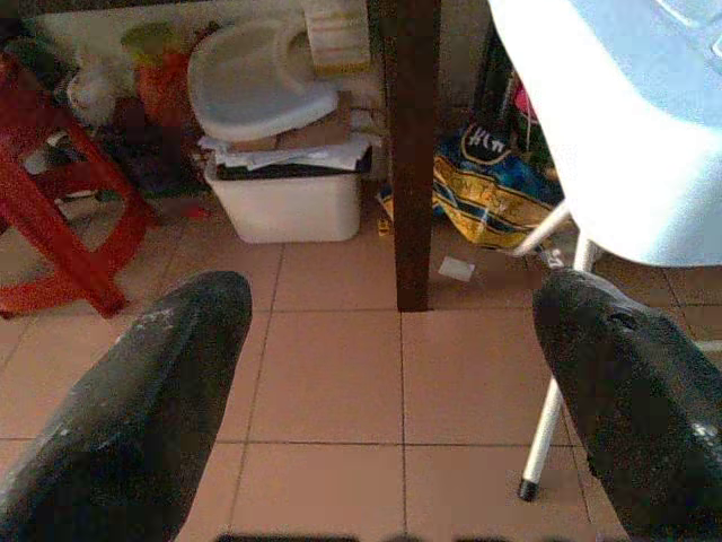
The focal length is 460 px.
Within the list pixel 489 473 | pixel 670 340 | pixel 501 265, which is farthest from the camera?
pixel 501 265

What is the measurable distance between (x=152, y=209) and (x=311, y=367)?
56.4cm

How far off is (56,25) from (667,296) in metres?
1.354

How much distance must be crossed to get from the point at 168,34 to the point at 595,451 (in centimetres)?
115.3

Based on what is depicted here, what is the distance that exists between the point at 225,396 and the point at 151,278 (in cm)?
100.5

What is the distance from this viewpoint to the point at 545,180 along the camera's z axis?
2.815 feet

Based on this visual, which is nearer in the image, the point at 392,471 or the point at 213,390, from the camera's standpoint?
the point at 213,390

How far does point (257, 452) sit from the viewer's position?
762mm

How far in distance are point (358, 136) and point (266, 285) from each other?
0.350 metres

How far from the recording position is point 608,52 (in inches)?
5.42

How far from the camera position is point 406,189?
0.686m

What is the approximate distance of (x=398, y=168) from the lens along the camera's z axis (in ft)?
2.153

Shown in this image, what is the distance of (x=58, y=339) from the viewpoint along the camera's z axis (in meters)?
0.920

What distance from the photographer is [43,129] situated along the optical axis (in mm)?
812

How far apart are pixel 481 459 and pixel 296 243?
565 millimetres

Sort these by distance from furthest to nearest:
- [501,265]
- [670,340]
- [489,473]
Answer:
[501,265] → [489,473] → [670,340]

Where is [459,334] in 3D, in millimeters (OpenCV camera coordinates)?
(177, 119, 852)

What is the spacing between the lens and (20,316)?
959mm

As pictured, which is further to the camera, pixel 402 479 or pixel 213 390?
pixel 402 479

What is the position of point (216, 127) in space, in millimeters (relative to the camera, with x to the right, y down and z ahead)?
(-285, -276, 885)

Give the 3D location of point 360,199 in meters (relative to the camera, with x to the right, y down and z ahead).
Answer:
(-0.008, -0.148, 0.959)

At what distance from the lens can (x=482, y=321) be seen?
0.864m
